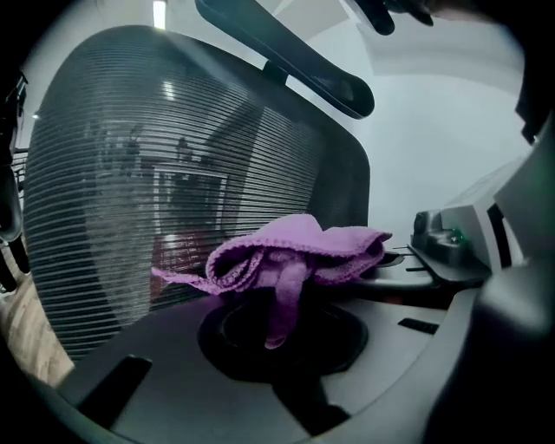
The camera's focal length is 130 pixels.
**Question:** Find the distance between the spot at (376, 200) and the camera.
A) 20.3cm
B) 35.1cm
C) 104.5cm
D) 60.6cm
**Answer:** B) 35.1cm

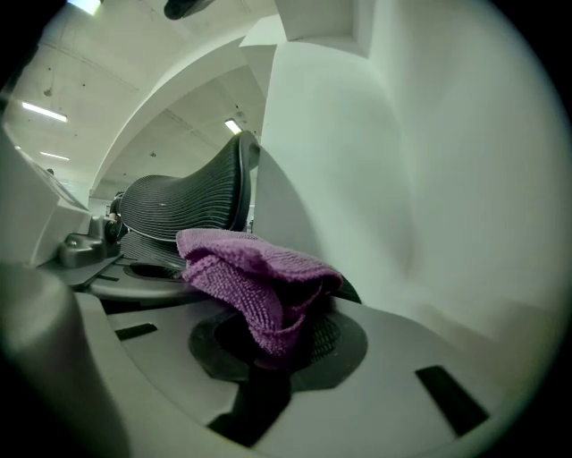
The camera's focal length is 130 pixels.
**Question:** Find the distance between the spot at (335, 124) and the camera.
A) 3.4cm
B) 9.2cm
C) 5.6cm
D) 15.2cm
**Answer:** D) 15.2cm

